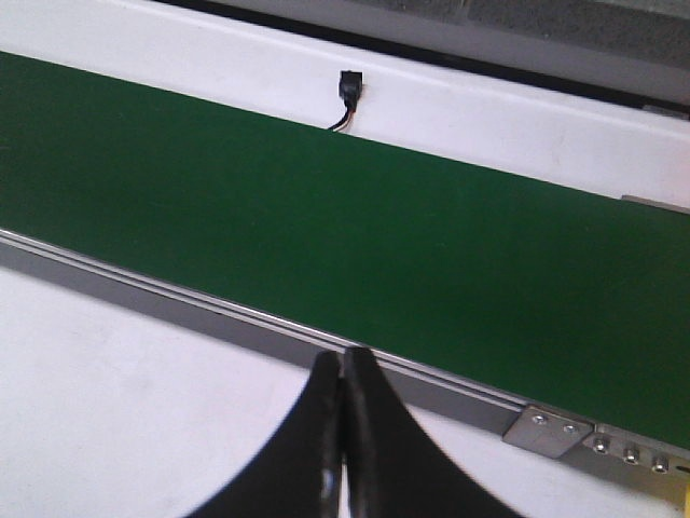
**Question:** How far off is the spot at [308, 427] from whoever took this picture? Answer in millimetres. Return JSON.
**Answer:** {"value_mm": 81}

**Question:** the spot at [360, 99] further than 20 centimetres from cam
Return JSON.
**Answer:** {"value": true}

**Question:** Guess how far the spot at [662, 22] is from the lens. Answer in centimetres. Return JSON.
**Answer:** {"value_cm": 40}

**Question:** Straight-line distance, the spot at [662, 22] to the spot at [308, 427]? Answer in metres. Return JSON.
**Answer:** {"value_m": 0.44}

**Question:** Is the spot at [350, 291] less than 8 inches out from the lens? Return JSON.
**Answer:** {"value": false}

